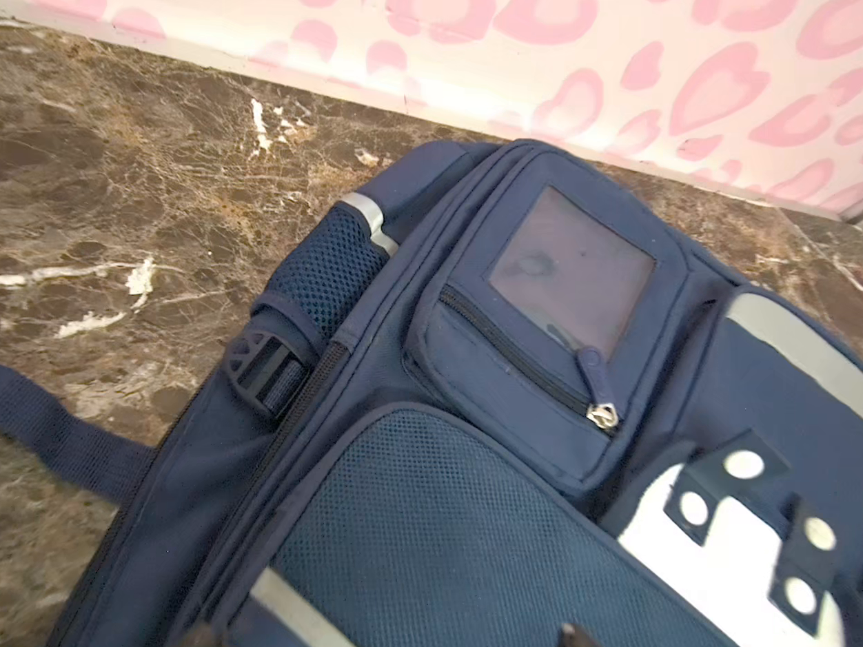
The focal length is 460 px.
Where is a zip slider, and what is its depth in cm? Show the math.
Location: (602, 415)
Edges: (587, 346), (605, 430)
Span in the image = sqrt((605 - 587)**2 + (430 - 346)**2) = 86 px
True span ~ 4.1 cm
Distance from the camera = focal length * true span / span in the image = 460 * 4.1 / 86 = 21.9 cm
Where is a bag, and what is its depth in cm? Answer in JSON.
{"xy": [515, 427], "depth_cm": 20.7}
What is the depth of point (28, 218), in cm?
23.0
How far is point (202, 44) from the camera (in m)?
0.315
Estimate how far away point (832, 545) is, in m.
0.229
